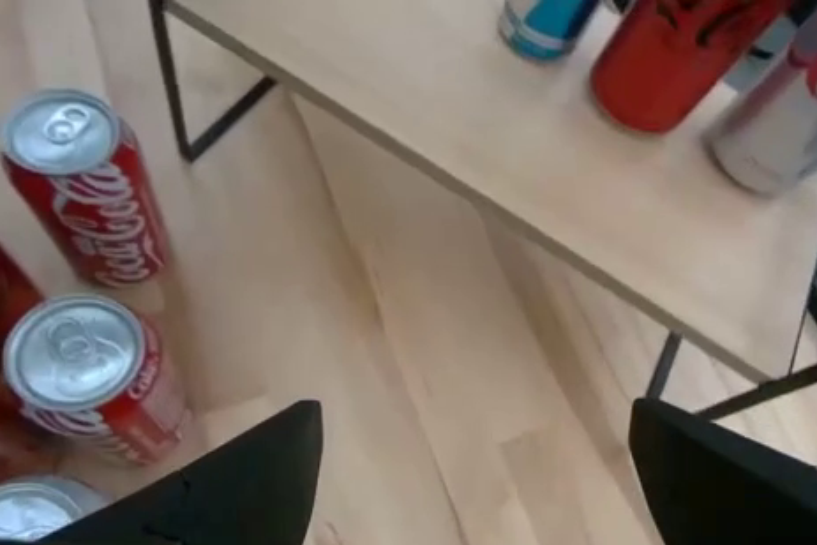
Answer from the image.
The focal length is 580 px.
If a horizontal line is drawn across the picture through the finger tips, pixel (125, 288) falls above it.
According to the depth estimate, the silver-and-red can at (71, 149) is 28.5 cm from the camera.
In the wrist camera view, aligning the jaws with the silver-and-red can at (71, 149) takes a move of 19.2 cm left and 3.6 cm up.
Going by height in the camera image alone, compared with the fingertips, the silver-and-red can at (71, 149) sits higher.
